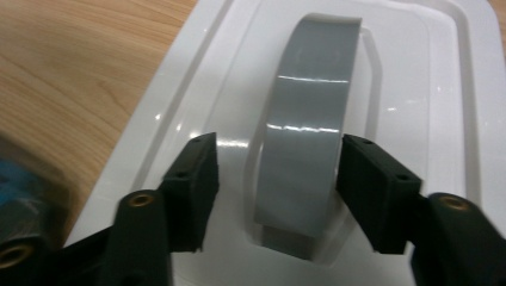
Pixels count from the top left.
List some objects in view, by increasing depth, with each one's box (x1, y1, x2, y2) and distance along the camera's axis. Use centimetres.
1. gray tape roll: [254, 15, 360, 238], 8.5 cm
2. white plastic tray: [68, 0, 506, 286], 13.2 cm

